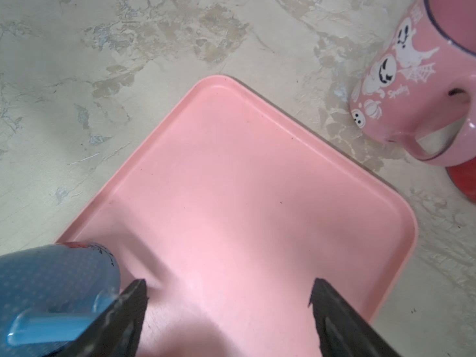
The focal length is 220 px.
Tell me how far the end effector's fingertips are from the pink tray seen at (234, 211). No need to be exact. Say it as you would aloud.
One hundred thirty-three millimetres.
Tell me how far the end effector's fingertips are from the pink mug seen at (442, 62). No need to be exact. Say it as you would aloud.
One hundred eighty millimetres.
Tell me how far the end effector's fingertips are from the blue mug seen at (8, 307). No need to be exact. Say it as you would aloud.
One hundred thirty-seven millimetres.
